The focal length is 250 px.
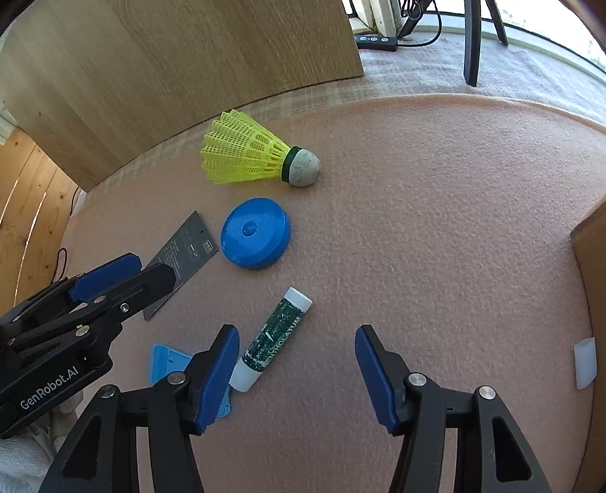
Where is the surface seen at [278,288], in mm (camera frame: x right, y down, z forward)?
(-16, 27, 158)

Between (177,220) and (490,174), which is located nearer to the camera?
(490,174)

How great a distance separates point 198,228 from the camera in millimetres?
201

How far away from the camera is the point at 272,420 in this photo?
0.127 meters

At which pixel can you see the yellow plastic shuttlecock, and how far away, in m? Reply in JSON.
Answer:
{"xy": [254, 154], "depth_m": 0.164}

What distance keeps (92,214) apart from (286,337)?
0.424 metres

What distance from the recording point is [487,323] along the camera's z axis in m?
0.108

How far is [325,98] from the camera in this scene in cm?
21.8

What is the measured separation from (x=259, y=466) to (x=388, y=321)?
12.9cm

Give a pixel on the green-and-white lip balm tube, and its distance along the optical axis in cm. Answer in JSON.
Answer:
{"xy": [275, 341], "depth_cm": 13.3}

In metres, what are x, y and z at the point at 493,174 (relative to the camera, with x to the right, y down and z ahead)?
(0.136, -0.054, 0.135)

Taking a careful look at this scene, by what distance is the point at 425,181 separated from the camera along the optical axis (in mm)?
151

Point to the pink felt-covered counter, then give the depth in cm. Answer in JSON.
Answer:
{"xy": [436, 211], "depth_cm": 14.1}

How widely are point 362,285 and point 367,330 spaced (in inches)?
1.67

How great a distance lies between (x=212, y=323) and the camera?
16.5cm

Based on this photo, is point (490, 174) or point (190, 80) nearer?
point (490, 174)

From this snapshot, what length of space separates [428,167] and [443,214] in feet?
0.125

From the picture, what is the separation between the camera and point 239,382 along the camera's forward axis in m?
0.132

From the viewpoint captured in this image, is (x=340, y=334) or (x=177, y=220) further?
(x=177, y=220)

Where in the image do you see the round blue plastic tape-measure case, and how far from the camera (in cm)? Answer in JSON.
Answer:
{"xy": [256, 233], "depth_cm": 16.3}

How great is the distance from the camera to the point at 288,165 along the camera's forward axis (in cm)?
16.3
